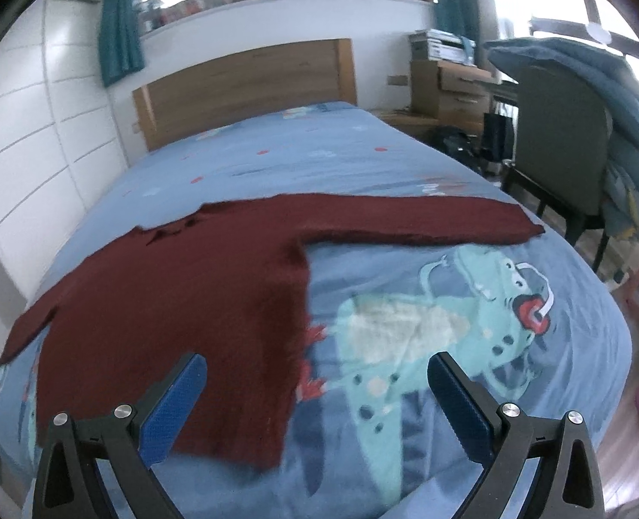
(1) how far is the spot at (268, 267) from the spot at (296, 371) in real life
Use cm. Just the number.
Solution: 15.1
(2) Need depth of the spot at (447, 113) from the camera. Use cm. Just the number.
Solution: 145.3
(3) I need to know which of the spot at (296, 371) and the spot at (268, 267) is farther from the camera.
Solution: spot at (268, 267)
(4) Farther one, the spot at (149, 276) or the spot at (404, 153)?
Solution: spot at (404, 153)
